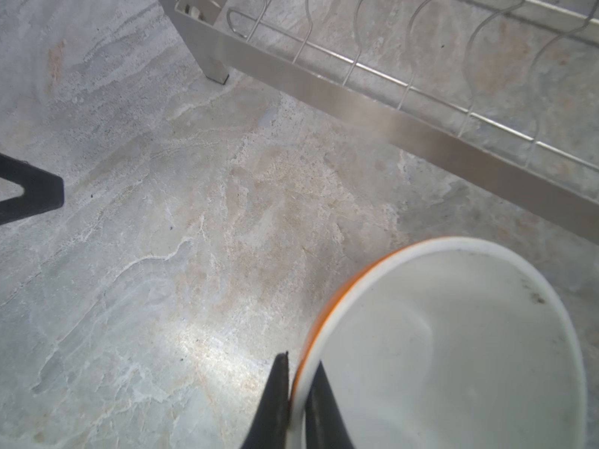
Any idea how far the surface at x=193, y=312 is from the surface at x=234, y=421 (inches)? Roughly is fine. Format: JSON
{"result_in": 3}

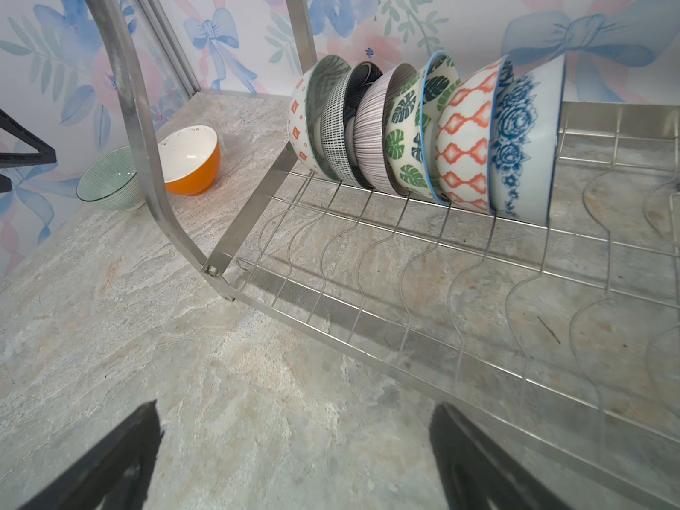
Any idea how far the surface at x=491, y=17 is from the surface at x=146, y=422 (inches)? Roughly is fine. Format: JSON
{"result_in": 19}

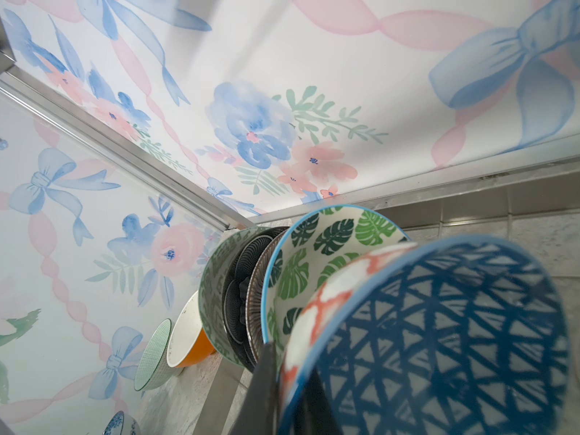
Any idea how far the surface at x=356, y=212 is from the surface at x=549, y=154 (inches)? Roughly is fine. Format: JSON
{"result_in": 7}

